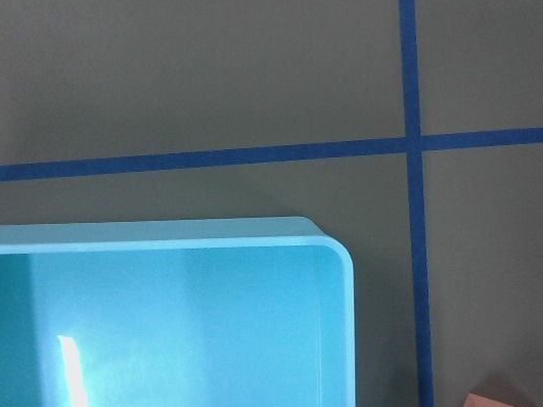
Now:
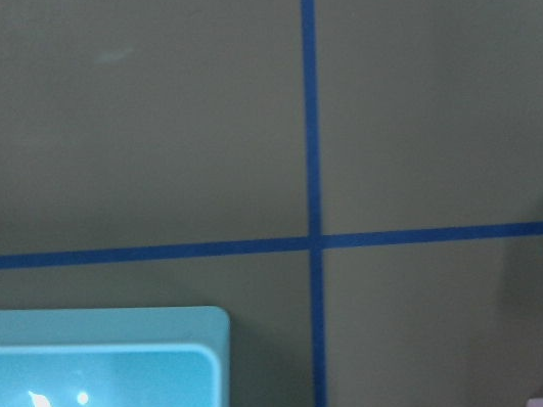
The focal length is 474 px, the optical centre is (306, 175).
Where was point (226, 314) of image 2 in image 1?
[315, 226]
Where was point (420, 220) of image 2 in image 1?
[535, 115]
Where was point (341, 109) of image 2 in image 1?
out of view
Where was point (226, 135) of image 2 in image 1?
[312, 20]
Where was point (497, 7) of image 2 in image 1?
out of view
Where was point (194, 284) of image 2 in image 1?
[279, 194]
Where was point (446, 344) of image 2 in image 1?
out of view
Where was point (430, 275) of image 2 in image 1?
out of view
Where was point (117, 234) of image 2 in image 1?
[190, 139]
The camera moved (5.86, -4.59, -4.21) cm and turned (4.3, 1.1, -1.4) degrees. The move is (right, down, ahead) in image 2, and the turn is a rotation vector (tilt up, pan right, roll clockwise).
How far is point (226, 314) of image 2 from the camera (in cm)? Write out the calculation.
Same point in image 1: (315, 226)
Lens distortion: small
Without the rotation = (315, 226) rotated by (-4.3, -1.1, 1.4) degrees = (304, 262)
Parallax in x = 304 − 226 = 78 px
Pixels from centre = 304 − 306 = -2 px
Depth = (focal length × move right − pixels from centre × move ahead) / parallax = (474 × 5.86 − (-2) × (-4.21)) / 78 = (2777.64 − 8.42) / 78 = 2769.22 / 78 = 35.5 cm
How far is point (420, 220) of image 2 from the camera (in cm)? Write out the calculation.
Same point in image 1: (535, 115)
Lens distortion: small
Without the rotation = (535, 115) rotated by (-4.3, -1.1, 1.4) degrees = (523, 157)
Parallax in x = 523 − 420 = 103 px
Pixels from centre = 523 − 306 = 217 px
Depth = (focal length × move right − pixels from centre × move ahead) / parallax = (474 × 5.86 − 217 × (-4.21)) / 103 = (2777.64 − (-913.57)) / 103 = 3691.21 / 103 = 35.8 cm
